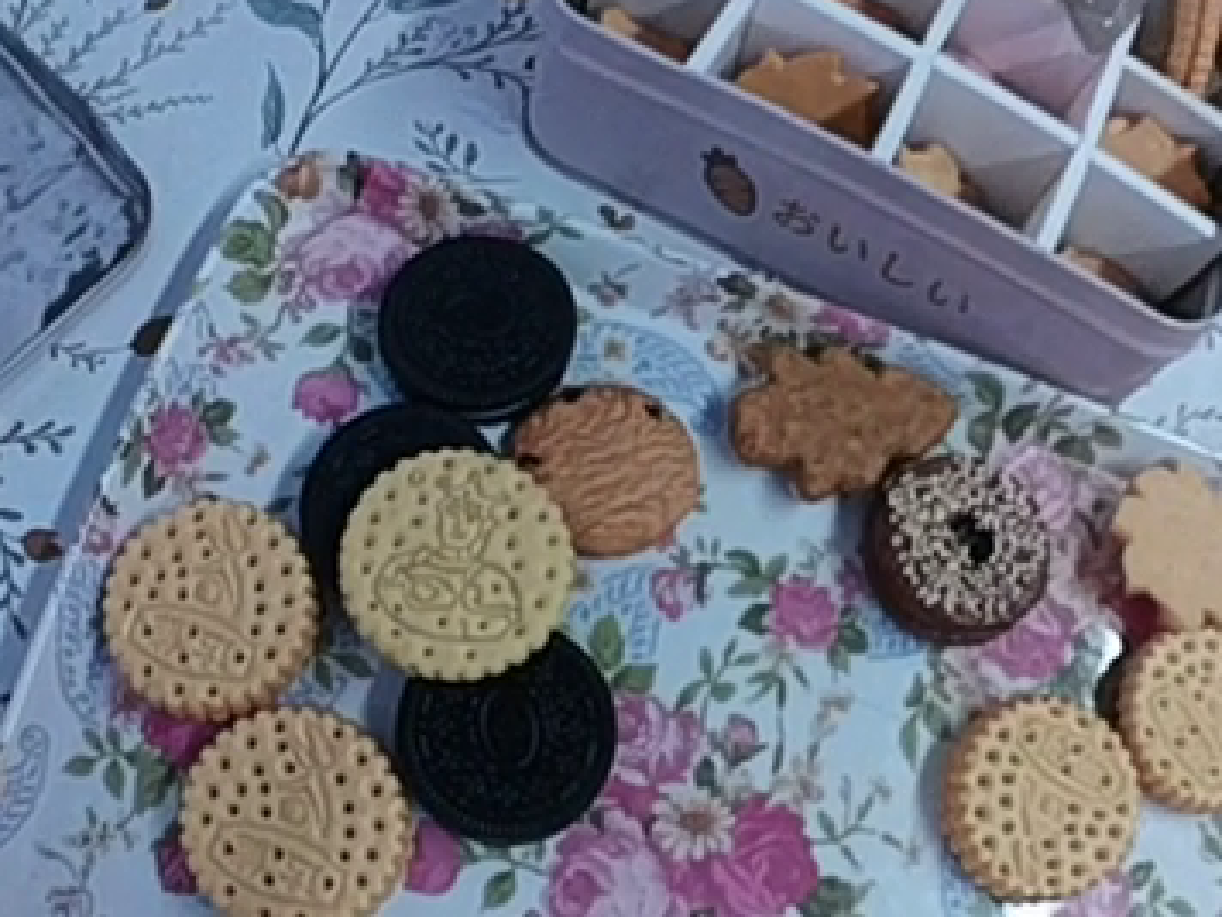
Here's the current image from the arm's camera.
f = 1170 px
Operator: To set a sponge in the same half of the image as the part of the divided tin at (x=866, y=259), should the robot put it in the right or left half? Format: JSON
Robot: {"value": "right"}
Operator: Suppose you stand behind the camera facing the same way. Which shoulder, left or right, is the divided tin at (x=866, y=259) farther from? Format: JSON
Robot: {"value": "left"}
